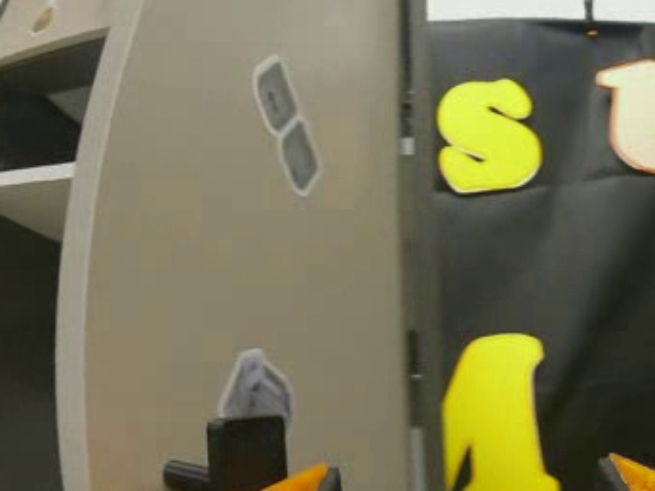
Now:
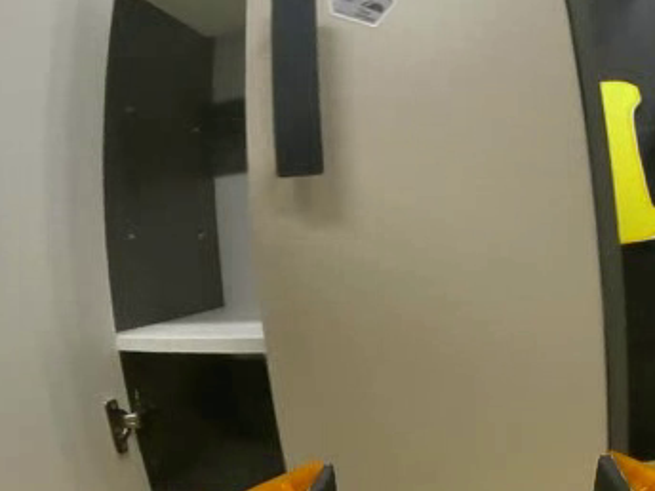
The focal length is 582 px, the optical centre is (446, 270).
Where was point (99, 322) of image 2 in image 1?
out of view
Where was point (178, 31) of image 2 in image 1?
[41, 244]
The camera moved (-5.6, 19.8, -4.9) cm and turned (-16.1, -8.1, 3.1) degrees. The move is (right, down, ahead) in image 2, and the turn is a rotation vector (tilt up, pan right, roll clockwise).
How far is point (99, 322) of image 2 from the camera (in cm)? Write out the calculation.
Same point in image 1: out of view, so can't triangulate
Depth ≈ 51.2 cm
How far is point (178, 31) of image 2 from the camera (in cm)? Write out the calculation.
Same point in image 1: (41, 244)
Lens distortion: too large to triangulate
Depth ≈ 67.6 cm
